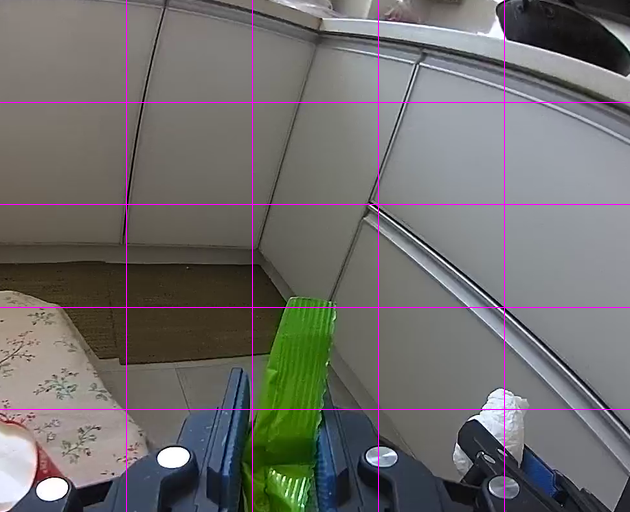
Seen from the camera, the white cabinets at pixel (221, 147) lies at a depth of 97.7 cm.
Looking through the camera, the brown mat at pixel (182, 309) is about 95.2 cm away.
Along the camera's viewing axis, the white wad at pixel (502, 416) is 20.7 cm out.
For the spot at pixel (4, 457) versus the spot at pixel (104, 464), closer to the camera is the spot at pixel (4, 457).
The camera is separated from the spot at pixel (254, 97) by 94.8 cm.
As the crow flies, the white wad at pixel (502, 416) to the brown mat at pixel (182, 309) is 86.9 cm.
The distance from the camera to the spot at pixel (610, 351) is 38.2 cm.
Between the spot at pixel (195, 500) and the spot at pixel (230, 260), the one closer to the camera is the spot at pixel (195, 500).
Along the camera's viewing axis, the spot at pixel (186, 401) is 71.0 cm out.
